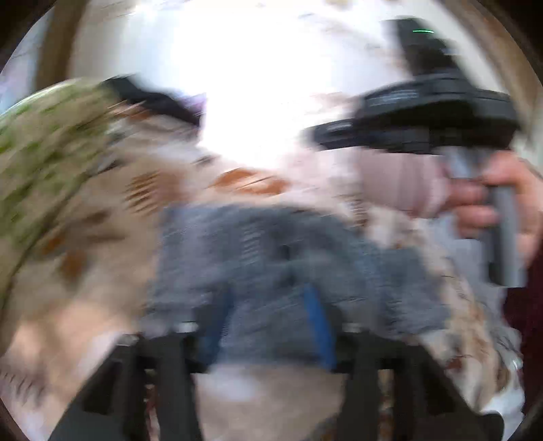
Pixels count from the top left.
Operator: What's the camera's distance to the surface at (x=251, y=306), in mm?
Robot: Roughly 189 millimeters.
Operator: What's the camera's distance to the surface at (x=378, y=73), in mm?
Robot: Roughly 567 millimeters.
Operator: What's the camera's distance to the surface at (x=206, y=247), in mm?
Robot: Roughly 210 millimeters.
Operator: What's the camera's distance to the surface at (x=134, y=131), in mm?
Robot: Roughly 378 millimeters.
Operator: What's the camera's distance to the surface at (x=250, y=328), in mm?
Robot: Roughly 173 millimeters.
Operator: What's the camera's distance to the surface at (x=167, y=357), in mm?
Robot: Roughly 59 millimeters.
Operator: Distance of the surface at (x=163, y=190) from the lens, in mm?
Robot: Roughly 310 millimeters.
